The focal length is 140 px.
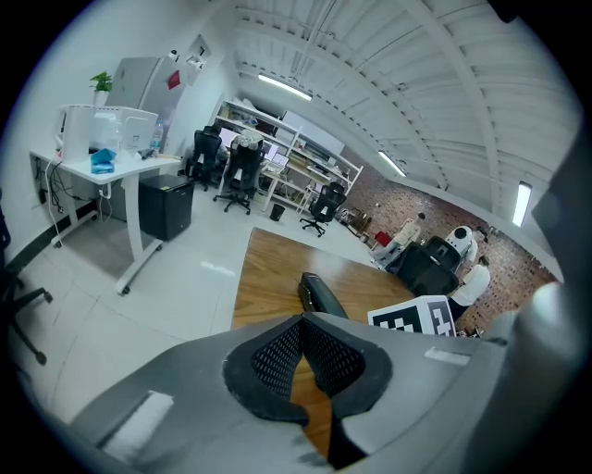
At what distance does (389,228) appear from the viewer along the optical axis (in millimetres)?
3447

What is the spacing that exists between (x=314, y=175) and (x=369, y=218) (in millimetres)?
2306

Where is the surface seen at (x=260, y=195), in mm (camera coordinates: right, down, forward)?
(-755, -854, 2732)

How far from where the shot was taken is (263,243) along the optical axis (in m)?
0.412

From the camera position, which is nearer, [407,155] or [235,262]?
[235,262]

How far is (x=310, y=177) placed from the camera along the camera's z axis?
3025 millimetres

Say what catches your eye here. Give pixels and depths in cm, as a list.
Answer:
- telephone [319,293]: 26.0 cm

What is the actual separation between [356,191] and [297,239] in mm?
3947

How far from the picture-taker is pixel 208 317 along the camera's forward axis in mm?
676

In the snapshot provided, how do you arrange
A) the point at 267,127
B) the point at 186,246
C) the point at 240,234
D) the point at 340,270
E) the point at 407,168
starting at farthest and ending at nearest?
1. the point at 267,127
2. the point at 407,168
3. the point at 240,234
4. the point at 186,246
5. the point at 340,270

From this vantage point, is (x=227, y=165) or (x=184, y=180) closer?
(x=184, y=180)

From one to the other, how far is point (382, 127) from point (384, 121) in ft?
0.757

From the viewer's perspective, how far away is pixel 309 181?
3317 millimetres

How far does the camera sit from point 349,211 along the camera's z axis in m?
4.581

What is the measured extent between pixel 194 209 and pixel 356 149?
412.6cm

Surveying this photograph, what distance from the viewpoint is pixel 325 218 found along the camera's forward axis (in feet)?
8.140

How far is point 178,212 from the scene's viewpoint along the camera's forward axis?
949mm

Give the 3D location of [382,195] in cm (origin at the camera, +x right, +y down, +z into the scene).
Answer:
(267.5, -131.6, 389.7)
